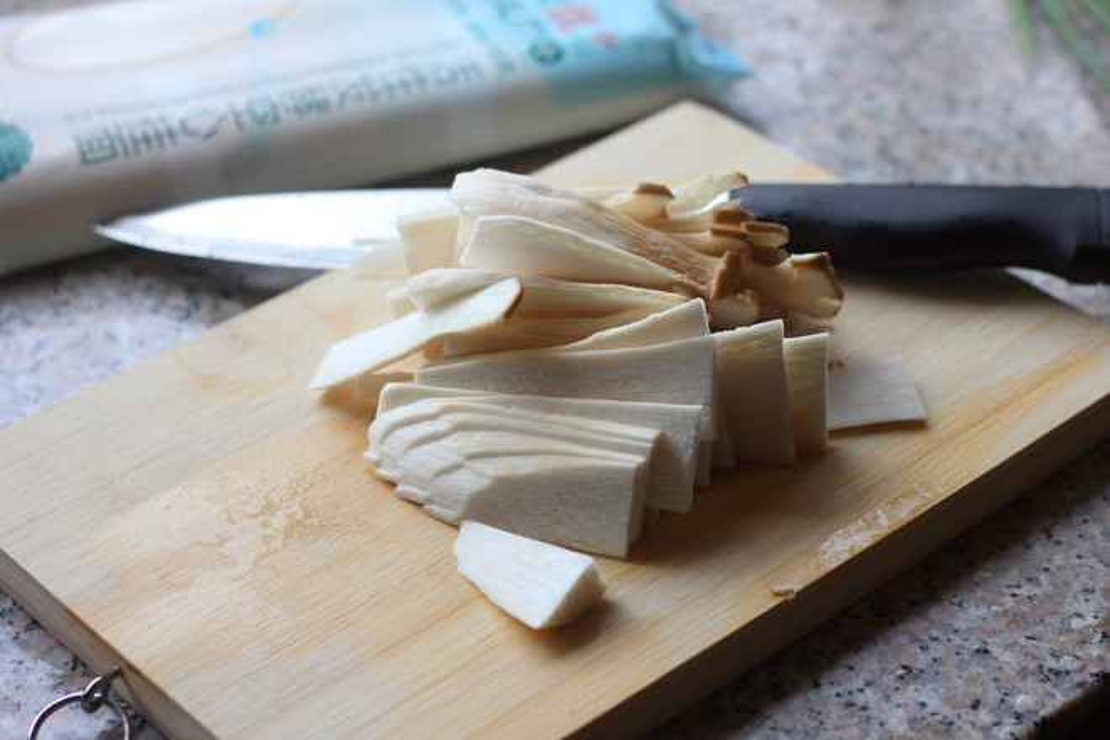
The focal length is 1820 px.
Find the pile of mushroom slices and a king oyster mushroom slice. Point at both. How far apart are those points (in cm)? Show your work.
Pile of mushroom slices: at (584, 367), depth ≈ 46.2 cm
King oyster mushroom slice: at (613, 411), depth ≈ 45.7 cm
Difference in the image plane ≈ 1.3 cm
Depth difference = 46.2 − 45.7 = 0.5 cm
Straight-line distance = √(difference in the image plane² + depth difference²) = √(1.3² + 0.5²) = 1.4 cm
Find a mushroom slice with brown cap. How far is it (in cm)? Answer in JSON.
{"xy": [597, 227], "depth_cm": 48.2}
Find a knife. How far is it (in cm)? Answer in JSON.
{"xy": [803, 209], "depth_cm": 53.1}
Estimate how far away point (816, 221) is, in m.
0.530
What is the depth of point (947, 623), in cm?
46.4
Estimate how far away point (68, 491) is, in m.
0.475
